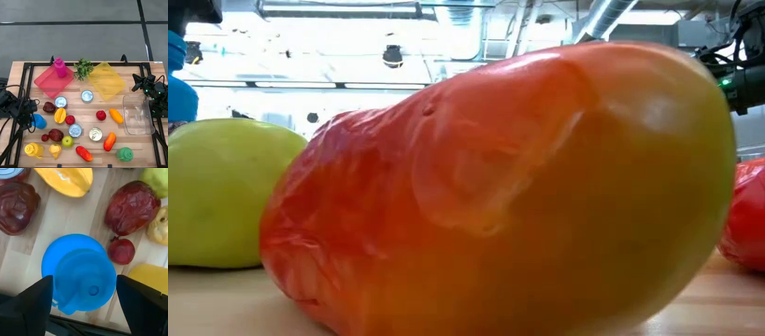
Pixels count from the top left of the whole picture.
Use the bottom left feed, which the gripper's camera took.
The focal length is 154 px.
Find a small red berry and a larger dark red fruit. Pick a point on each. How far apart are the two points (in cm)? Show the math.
Small red berry: pixel (121, 250), depth ≈ 26.2 cm
Larger dark red fruit: pixel (132, 207), depth ≈ 23.3 cm
Gap across the image ≈ 6.6 cm
Depth gap = 26.2 − 23.3 = 2.9 cm
Straight-line distance = √(gap across the image² + depth gap²) = √(6.6² + 2.9²) = 7.2 cm
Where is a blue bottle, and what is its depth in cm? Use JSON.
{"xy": [79, 278], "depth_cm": 10.2}
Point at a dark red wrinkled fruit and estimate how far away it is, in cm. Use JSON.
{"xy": [10, 206], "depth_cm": 20.5}
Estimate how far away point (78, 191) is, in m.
0.238
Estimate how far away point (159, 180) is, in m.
0.242
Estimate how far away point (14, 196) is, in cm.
20.8
